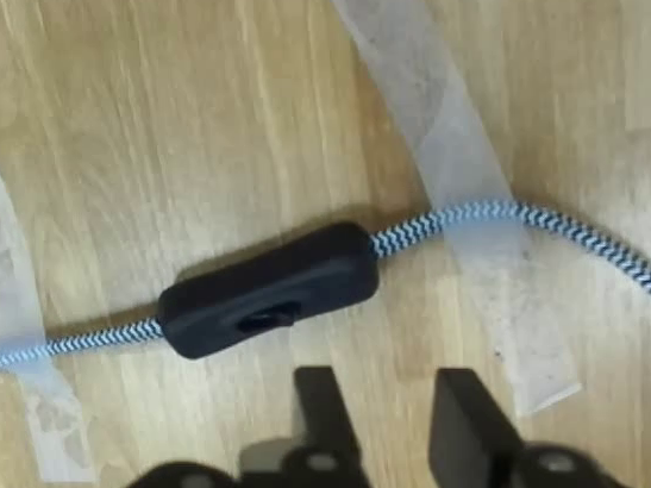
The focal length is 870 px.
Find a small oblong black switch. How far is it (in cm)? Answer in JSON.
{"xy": [311, 276], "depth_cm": 21.7}
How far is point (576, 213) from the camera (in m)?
0.22
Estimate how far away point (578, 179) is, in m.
0.22
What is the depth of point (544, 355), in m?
0.23
